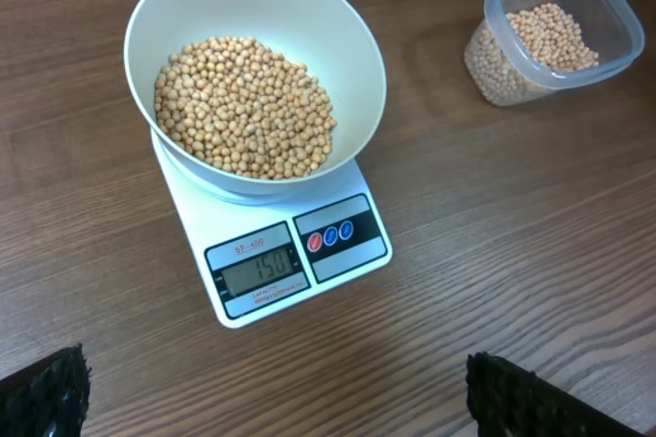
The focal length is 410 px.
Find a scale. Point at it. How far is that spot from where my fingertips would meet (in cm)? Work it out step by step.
Where the fingertips would meet: pixel (284, 373), depth ≈ 9.5 cm
Scale: pixel (282, 245), depth ≈ 31.6 cm
Forward = object depth - fingertip depth = 31.6 - 9.5 = 22.1 cm
Right of the fingertips ≈ -0.4 cm
Down from the fingertips ≈ -2.0 cm
Distance = √(forward² + right² + down²) = √(22.1² + (-0.4)² + (-2.0)²) = 22.2 cm
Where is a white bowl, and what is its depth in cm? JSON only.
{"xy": [314, 30], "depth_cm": 31.4}
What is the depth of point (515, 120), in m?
0.430
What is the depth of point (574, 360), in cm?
36.6
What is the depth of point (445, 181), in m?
0.390
